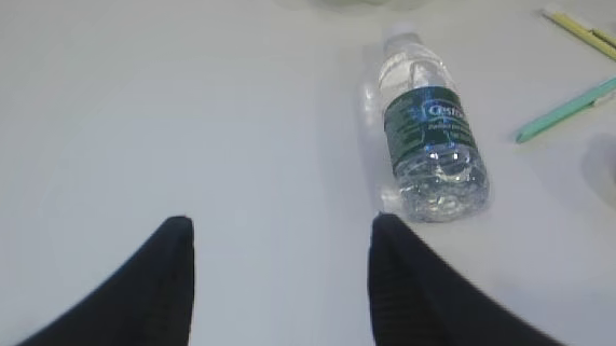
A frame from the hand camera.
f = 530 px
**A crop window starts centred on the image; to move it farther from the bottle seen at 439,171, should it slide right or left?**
left

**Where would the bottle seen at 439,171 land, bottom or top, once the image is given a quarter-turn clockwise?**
bottom

